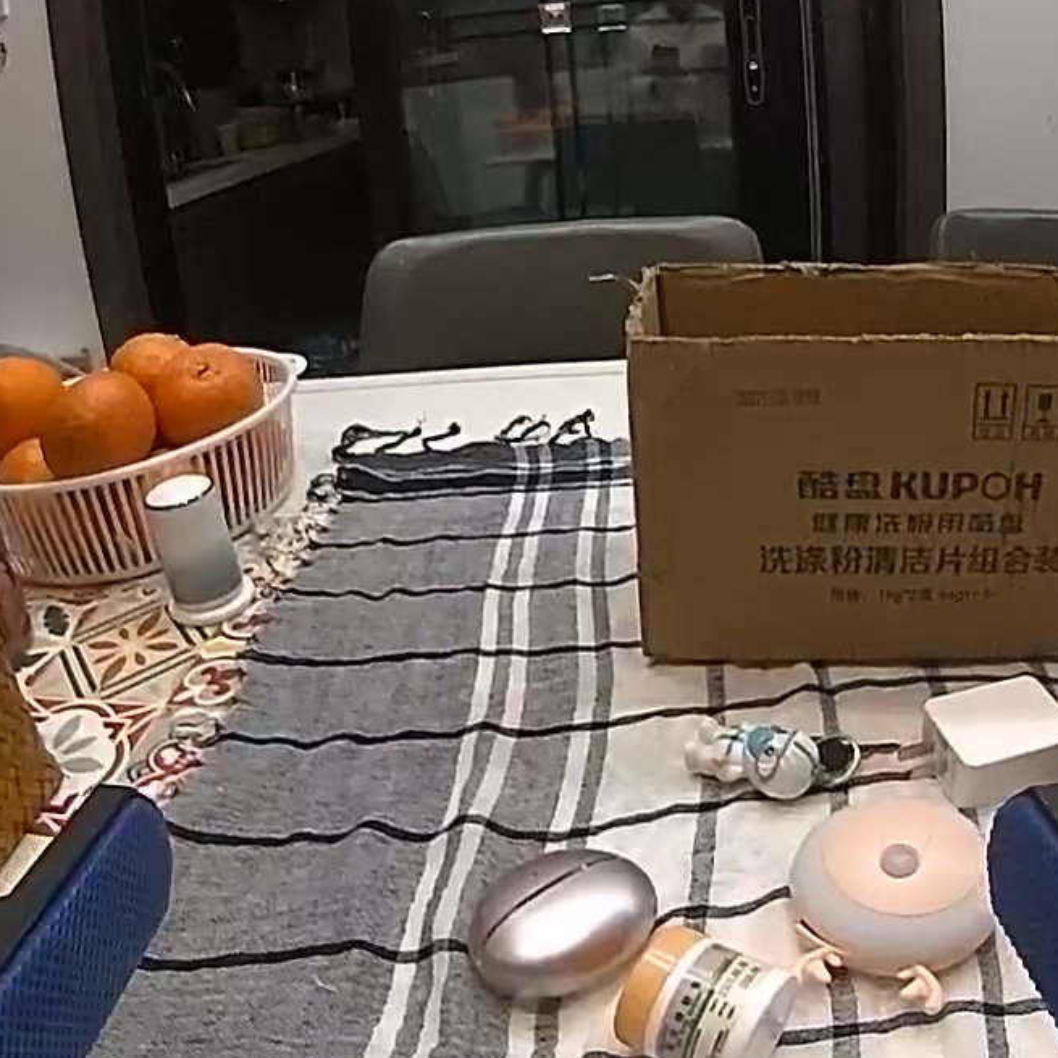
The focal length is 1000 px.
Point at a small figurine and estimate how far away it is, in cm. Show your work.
Position in the image: (753, 756)
Opposite edges: (685, 743), (846, 777)
Size in the image = sqrt((846 - 685)**2 + (777 - 743)**2) = 165 px
Real size ~ 6.5 cm
Depth = focal length * real size / size in the image = 1000 * 6.5 / 165 = 39.4 cm
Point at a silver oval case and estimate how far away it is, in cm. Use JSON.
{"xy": [562, 918], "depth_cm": 29.1}
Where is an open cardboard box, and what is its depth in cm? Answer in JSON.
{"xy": [906, 482], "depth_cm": 38.7}
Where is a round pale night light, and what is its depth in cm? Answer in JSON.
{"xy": [890, 881], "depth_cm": 28.3}
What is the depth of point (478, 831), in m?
0.353
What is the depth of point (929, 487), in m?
0.387
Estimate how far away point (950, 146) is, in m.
1.508
